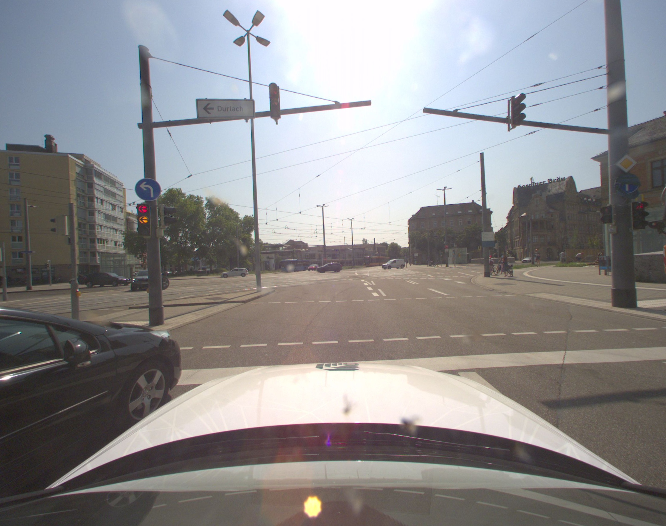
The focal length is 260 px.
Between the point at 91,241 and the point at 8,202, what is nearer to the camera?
the point at 8,202

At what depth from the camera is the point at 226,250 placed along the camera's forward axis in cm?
6554

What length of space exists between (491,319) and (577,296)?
6.27 meters

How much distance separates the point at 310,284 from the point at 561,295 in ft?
47.5

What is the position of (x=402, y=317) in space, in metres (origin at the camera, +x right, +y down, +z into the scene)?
(1.92, 1.50, 7.34)

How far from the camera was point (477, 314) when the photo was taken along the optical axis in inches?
299

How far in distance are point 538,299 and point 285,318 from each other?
9925 mm

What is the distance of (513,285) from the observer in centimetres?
1492

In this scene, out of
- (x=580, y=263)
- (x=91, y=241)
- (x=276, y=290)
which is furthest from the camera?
(x=91, y=241)

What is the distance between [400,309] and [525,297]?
6.11 meters

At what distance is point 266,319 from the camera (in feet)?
24.8

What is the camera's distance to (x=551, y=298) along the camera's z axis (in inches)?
413

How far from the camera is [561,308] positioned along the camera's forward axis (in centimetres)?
829

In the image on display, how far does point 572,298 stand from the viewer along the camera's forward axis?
32.5 feet

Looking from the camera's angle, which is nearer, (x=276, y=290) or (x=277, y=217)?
(x=276, y=290)

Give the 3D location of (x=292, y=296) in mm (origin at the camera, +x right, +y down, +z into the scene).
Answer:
(-1993, 1624, 12942)

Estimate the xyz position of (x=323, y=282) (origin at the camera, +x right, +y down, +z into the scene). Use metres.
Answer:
(-0.75, 1.53, 20.48)

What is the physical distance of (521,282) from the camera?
15.9 metres

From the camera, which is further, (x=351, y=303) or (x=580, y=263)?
(x=580, y=263)

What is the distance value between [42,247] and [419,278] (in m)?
63.1

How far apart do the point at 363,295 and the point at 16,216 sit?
216 feet

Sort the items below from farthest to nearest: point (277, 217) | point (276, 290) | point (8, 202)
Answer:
point (8, 202), point (277, 217), point (276, 290)

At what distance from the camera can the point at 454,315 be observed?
24.8 ft
